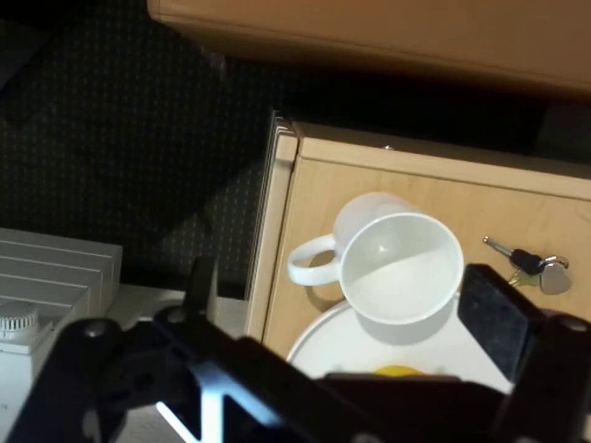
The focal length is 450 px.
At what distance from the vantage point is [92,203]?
116.1 centimetres

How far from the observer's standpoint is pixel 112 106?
109.3cm

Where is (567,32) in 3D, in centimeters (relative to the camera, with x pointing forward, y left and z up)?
(42.4, -24.1, 16.9)

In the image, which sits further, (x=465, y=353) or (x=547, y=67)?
(x=465, y=353)

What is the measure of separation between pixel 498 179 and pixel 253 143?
77.8 cm

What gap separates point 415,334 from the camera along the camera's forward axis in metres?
0.474

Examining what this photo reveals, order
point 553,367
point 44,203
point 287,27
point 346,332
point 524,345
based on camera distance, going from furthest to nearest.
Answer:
point 44,203
point 346,332
point 287,27
point 524,345
point 553,367

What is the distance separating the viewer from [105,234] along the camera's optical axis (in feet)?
3.902

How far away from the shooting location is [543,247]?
1.492 feet

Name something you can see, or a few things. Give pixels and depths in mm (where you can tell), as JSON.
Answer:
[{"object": "lemon", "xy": [399, 371]}, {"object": "plate", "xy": [321, 345], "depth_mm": 470}]

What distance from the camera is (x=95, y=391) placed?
3.34 inches

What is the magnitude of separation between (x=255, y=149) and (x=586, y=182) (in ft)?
2.650

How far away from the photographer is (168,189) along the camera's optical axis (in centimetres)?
116.0

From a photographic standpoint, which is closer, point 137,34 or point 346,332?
point 346,332

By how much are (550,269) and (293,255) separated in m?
0.256

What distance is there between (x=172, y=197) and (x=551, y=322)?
111.7 centimetres

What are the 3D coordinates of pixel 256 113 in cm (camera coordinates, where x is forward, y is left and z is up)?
(111.5, 9.8, 26.8)

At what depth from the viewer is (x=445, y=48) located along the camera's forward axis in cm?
42.6
